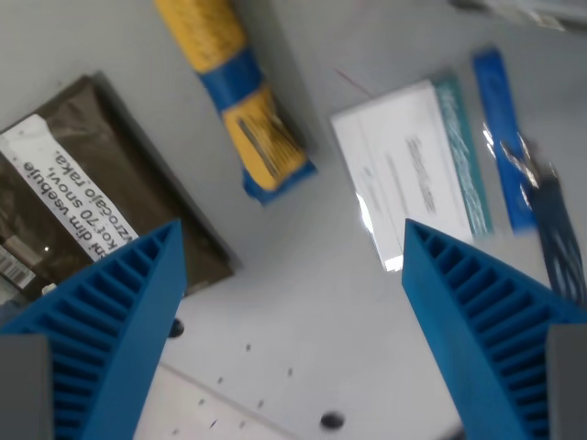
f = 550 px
How far away does the point at [358, 30] sit from the point where this was shot?
Around 29.8 cm.

I'm trying to tell which is farther from the camera, the point at [223, 386] or the point at [485, 89].
The point at [223, 386].

What is the distance between the camera and the point at [564, 266]?
Around 35.1 cm.

Distance of the point at [335, 66] from the lens?
Around 30.6 cm.

What is the depth value of the point at [554, 228]?
Around 34.0 cm.

Please compute the straight-line distance between the point at [335, 66] and the point at [554, 228].
Around 16.6 cm.

How far would I have to move to get from the point at [86, 38] to the point at [564, 266] in a straight line?
Around 31.2 cm.

